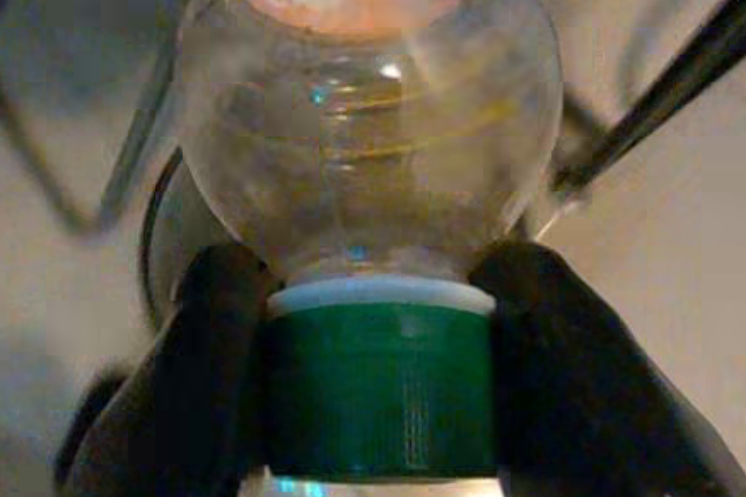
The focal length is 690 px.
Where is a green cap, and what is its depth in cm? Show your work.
Position in the image: (383, 386)
Edge pixels: (374, 277), (376, 482)
Size in the image = sqrt((376 - 374)**2 + (482 - 277)**2) = 205 px
Actual size ~ 2.1 cm
Depth = focal length * actual size / size in the image = 690 * 2.1 / 205 = 7.1 cm
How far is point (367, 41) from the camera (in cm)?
9.5
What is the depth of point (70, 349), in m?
0.683
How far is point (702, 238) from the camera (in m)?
0.675
